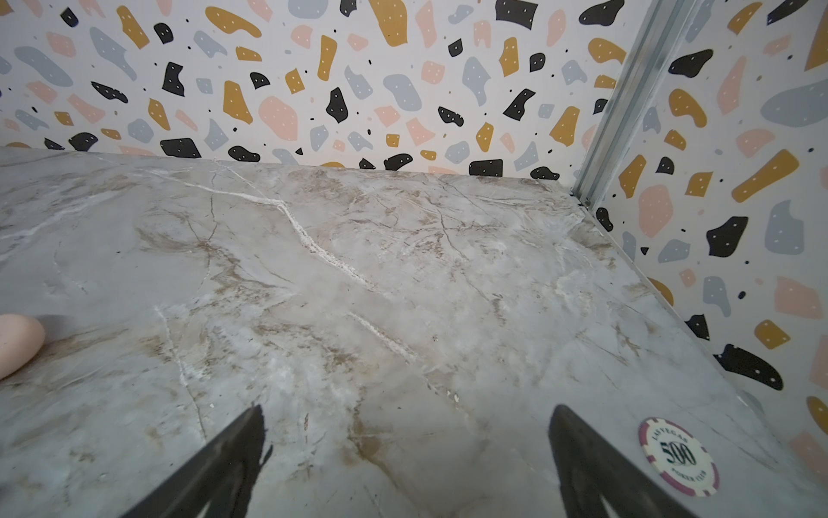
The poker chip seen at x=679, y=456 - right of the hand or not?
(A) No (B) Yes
B
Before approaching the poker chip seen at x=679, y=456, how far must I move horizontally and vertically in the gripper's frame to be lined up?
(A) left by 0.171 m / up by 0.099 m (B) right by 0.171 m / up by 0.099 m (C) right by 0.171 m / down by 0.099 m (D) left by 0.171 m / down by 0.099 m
C
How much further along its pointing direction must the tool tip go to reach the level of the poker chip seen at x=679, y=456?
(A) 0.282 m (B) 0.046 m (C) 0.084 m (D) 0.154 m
B
